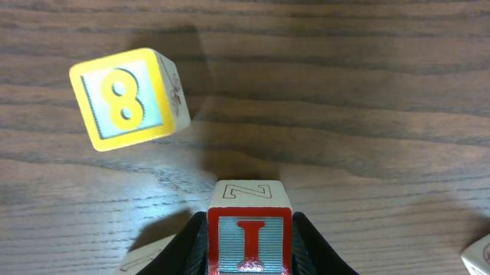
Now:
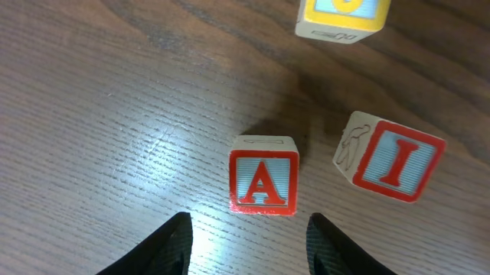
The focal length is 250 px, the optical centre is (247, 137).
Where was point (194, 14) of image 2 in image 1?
[24, 159]
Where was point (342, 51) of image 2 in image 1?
[184, 134]
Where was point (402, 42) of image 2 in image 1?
[236, 102]
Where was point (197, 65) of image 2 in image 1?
[51, 205]
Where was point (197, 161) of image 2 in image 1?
out of view
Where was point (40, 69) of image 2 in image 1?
out of view
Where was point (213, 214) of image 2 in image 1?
out of view
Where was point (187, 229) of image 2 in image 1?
on the gripper
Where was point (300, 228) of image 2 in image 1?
out of view
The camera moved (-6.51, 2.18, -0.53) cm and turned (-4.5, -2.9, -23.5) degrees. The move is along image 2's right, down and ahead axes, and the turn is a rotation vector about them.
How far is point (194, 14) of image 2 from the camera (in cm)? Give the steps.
Same point in image 1: (24, 159)
Lens distortion: small
Corrected for the turn = (24, 159) rotated by (4.5, 2.9, 23.5) degrees = (57, 54)
Disparity in x = 57 − 194 = -137 px
Pixels from centre = 57 − 247 = -190 px
Depth = (focal length × move right − pixels from centre × move ahead) / disparity = (250 × (-6.51) − (-190) × (-0.53)) / (-137) = (-1627.5 − 100.7) / (-137) = -1728.2 / (-137) = 12.6 cm
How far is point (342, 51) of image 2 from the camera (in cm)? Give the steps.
Same point in image 1: (184, 134)
Lens distortion: small
Corrected for the turn = (184, 134) rotated by (4.5, 2.9, 23.5) degrees = (207, 93)
Disparity in x = 207 − 342 = -135 px
Pixels from centre = 207 − 247 = -40 px
Depth = (focal length × move right − pixels from centre × move ahead) / disparity = (250 × (-6.51) − (-40) × (-0.53)) / (-135) = (-1627.5 − 21.2) / (-135) = -1648.7 / (-135) = 12.2 cm
